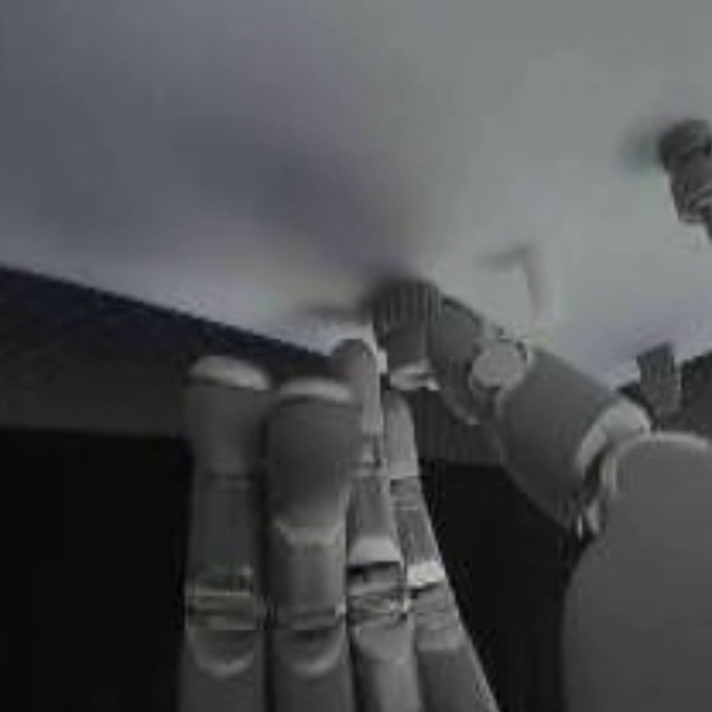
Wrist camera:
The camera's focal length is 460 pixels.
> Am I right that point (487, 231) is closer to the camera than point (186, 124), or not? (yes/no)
no
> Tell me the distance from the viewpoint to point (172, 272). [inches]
4.6
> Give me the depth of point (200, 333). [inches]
5.8
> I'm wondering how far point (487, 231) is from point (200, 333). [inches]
3.6
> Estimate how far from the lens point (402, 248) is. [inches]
4.7
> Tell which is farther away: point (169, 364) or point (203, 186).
point (169, 364)
